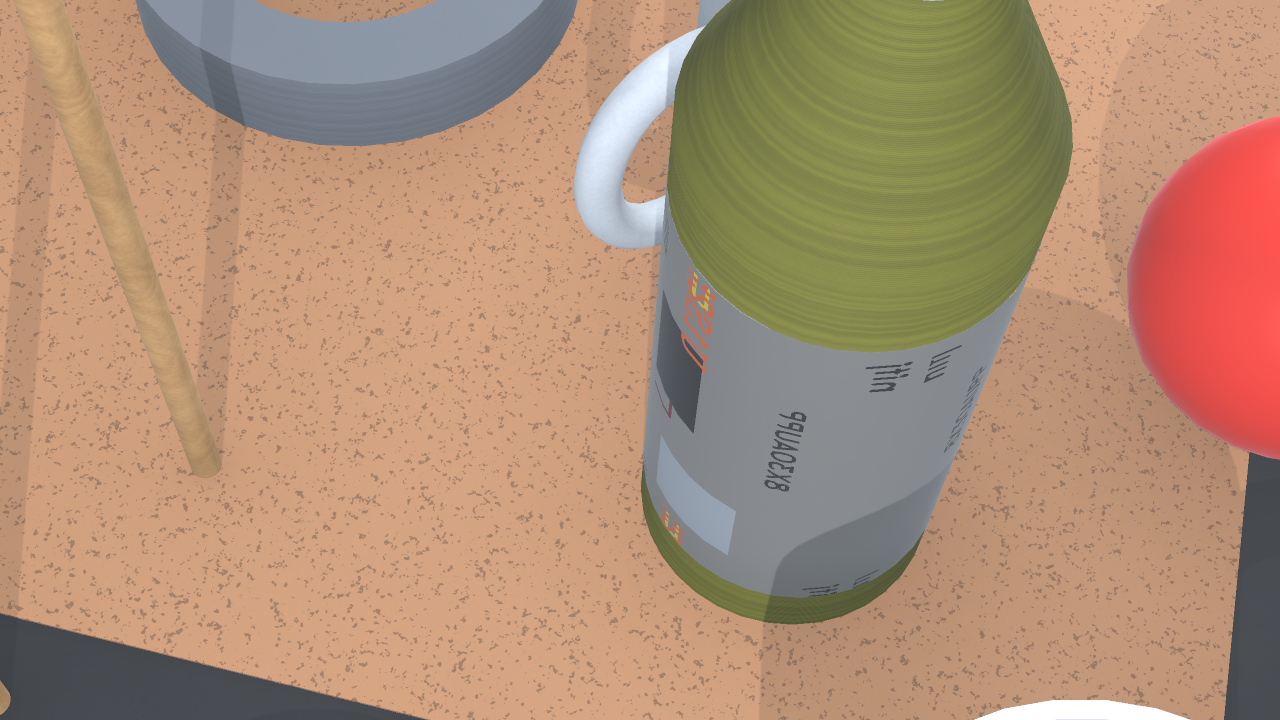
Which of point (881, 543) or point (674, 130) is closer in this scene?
point (674, 130)

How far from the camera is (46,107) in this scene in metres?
0.458

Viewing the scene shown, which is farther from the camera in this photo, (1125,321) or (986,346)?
(1125,321)

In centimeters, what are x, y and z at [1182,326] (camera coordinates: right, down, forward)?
(11.0, -0.7, 38.9)

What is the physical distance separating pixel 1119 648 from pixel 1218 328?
0.071 metres

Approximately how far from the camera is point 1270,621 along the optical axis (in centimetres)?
40.6

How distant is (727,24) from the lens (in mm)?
289

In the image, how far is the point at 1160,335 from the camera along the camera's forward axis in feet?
1.298

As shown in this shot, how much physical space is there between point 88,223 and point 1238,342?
255 mm

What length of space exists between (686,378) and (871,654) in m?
0.093

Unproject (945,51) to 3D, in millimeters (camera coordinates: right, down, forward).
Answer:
(42, -42, 262)

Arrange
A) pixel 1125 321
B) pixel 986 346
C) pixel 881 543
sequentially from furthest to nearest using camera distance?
pixel 1125 321 → pixel 881 543 → pixel 986 346

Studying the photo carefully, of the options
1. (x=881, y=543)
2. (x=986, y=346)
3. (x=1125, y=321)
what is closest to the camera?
(x=986, y=346)

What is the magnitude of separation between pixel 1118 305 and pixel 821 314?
0.171 metres

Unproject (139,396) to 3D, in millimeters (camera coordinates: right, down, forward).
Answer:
(-110, 8, 422)

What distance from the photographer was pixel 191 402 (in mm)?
385

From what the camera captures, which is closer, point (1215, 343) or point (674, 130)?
point (674, 130)

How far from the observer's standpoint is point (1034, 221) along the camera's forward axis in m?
0.288

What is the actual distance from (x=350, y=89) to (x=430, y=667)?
134mm

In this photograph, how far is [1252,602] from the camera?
0.408m

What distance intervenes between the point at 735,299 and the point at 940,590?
0.129 metres

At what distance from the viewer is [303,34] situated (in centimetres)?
44.2

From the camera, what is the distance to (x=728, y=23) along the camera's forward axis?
0.947 ft
